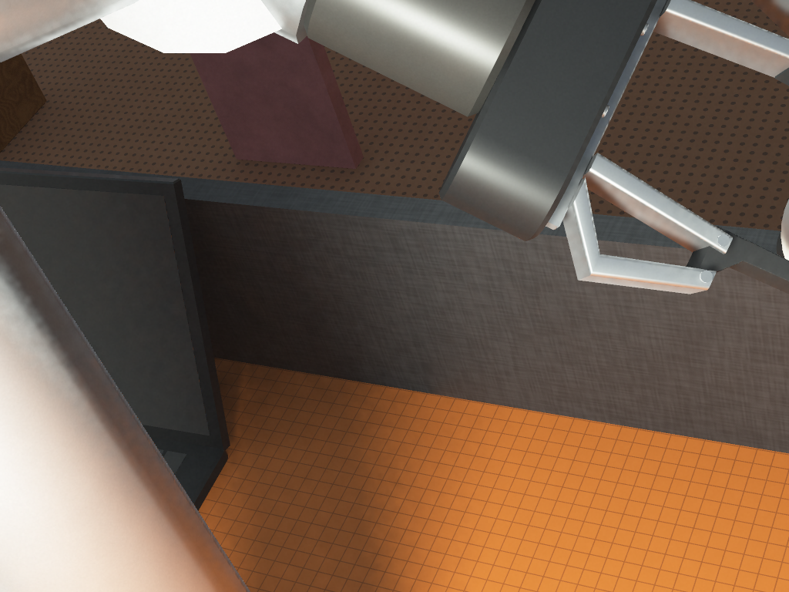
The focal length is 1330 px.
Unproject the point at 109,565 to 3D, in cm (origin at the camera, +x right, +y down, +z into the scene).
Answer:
(-9.4, 8.9, 44.1)

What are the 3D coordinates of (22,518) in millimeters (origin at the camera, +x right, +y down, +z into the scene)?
(-115, 69, 412)

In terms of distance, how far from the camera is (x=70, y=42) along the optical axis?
299.7 centimetres

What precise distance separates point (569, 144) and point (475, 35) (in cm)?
5.2

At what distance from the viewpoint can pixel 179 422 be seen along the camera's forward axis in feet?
2.963

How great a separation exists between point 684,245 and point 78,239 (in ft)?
1.578

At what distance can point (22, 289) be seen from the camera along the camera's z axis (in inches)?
15.38

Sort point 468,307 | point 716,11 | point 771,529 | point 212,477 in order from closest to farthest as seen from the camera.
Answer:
point 716,11
point 771,529
point 468,307
point 212,477

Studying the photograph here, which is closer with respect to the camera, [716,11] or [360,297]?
[716,11]

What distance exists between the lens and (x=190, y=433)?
904 millimetres

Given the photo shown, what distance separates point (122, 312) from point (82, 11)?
0.480m

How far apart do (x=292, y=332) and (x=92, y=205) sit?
6.32 inches

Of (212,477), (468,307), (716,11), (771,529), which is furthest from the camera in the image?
(212,477)

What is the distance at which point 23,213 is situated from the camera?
34.96 inches

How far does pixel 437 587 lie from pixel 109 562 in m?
0.375

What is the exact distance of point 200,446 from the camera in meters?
0.903

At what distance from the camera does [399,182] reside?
90.94 inches

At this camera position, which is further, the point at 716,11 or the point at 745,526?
the point at 745,526

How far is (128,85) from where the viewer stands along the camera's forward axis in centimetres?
279.2

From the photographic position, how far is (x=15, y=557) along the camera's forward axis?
1.387 feet

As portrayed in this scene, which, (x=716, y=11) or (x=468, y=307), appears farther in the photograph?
(x=468, y=307)

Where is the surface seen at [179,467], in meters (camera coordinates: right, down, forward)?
(-0.144, 0.115, 0.895)

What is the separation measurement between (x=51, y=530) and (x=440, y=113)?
2053mm
